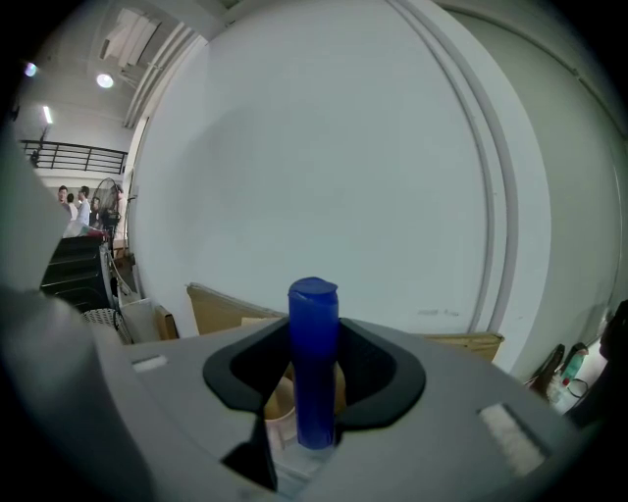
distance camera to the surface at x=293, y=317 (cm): 8.7
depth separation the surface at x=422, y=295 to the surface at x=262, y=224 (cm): 6.5
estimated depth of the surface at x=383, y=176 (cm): 19.3
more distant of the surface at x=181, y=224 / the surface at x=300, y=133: surface at x=181, y=224
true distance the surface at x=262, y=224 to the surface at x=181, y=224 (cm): 32.2
